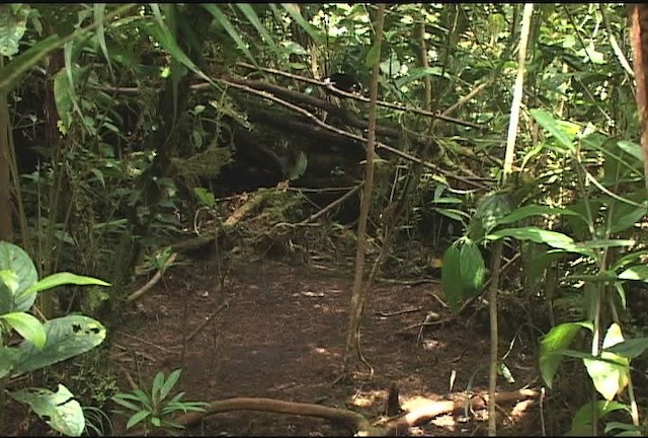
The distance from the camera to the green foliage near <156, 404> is 3.27 metres.
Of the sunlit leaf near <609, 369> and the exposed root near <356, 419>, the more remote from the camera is the exposed root.
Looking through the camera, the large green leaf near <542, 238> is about 3.03 metres away.
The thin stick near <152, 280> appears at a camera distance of 4.46 metres.
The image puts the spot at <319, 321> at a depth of 4.62 metres.
